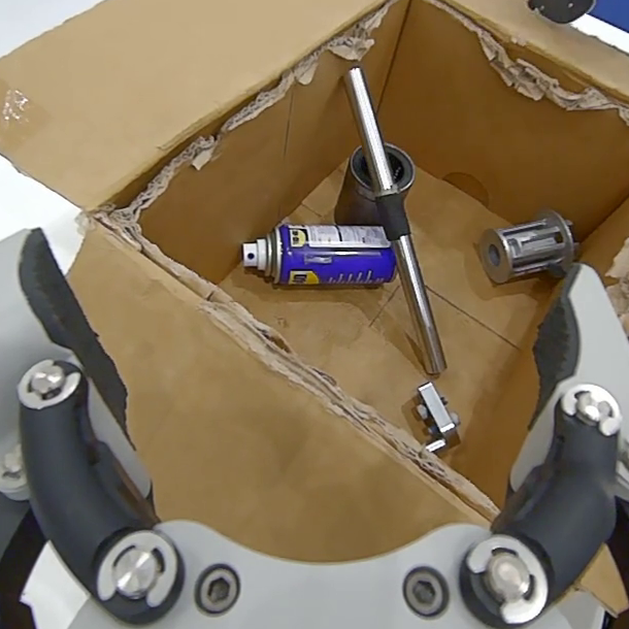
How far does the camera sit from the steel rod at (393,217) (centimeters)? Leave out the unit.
35

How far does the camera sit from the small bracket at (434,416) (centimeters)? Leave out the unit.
32

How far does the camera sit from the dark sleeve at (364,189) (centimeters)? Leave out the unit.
36

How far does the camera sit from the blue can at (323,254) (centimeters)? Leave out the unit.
35

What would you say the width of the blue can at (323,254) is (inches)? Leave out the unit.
2

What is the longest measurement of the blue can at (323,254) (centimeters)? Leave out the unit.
11

